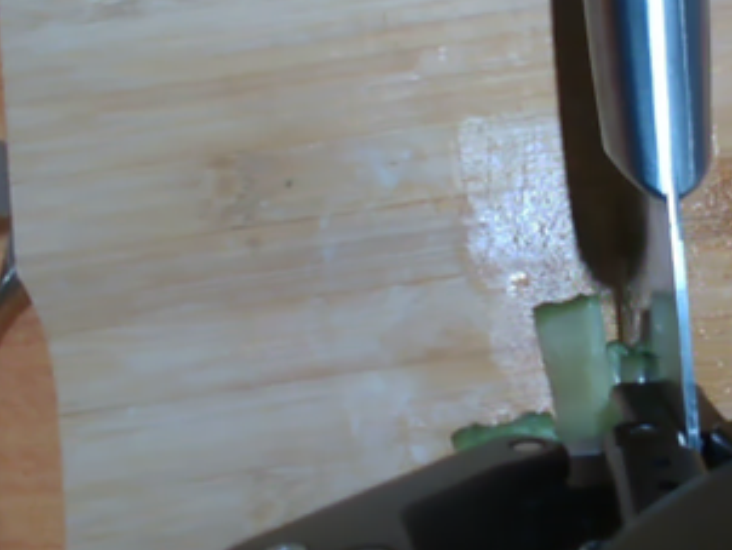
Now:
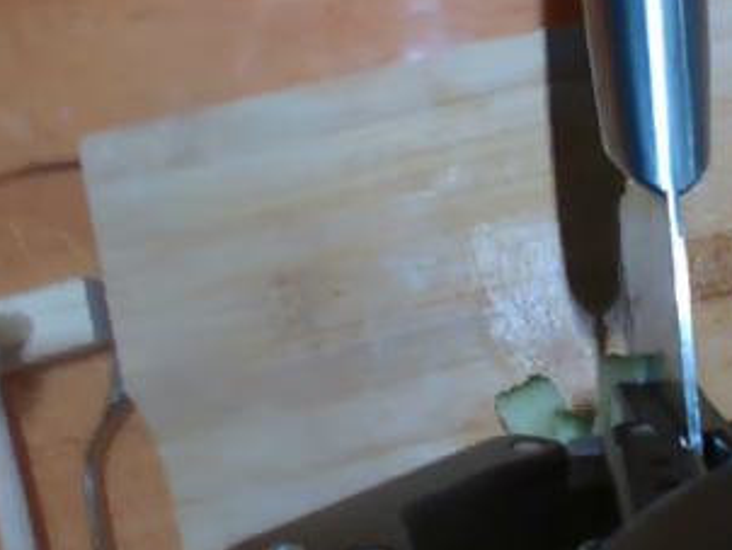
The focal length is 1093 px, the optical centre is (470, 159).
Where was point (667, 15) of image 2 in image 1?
moved
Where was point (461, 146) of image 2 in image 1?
[456, 23]
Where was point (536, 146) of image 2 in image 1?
[546, 30]
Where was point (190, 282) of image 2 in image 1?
[112, 153]
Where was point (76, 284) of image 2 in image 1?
out of view
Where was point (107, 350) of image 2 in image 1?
[4, 224]
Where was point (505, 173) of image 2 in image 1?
[505, 59]
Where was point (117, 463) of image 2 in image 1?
[3, 363]
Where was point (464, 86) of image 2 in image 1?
out of view
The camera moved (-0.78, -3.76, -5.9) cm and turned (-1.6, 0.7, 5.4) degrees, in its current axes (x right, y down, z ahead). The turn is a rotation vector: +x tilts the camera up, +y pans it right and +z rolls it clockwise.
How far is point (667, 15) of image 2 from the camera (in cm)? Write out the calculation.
Match in image 1: it moved, so can't triangulate
Depth by eye ≈ 17.6 cm
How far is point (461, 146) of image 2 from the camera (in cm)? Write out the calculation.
Match in image 1: (456, 23)
Lens distortion: small
Without the rotation = (456, 23) rotated by (1.6, -0.7, -5.4) degrees = (428, -6)
Parallax in y = -6 - 146 = -152 px
Pixels from centre = -6 - 159 = -165 px
Depth = (focal length × move down - pixels from centre × move ahead) / parallax = (1093 × (-3.76) - (-165) × (-5.9)) / (-152) = (-4109.68 - 973.5) / (-152) = -5083.18 / (-152) = 33.4 cm
